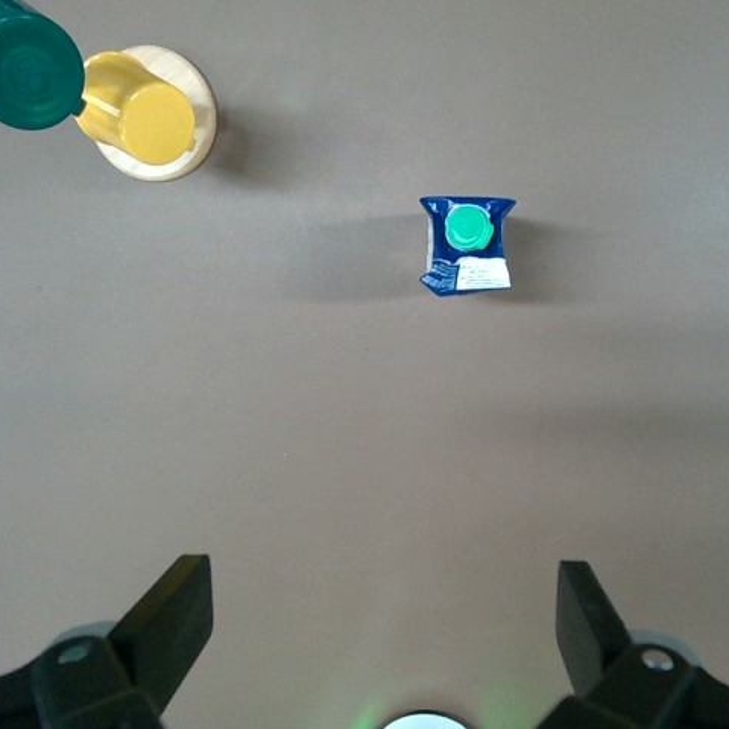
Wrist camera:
Q: If the cup is going to bump into the green cap at (470, 228) by moving sideways, it has to move which way in the picture, right or left? Format: JSON
A: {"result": "right"}
Q: Taking error as where the robot ended minus where it should be, in image x increasing rightward: if it should be at the cup but ended at the green cap at (470, 228), is the error positive or negative? Format: JSON
A: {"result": "positive"}
Q: Were the photo printed and hung upside down on a wall, which of the green cap at (470, 228) or the cup would be seen nearer the ceiling? Format: JSON
A: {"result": "the green cap"}
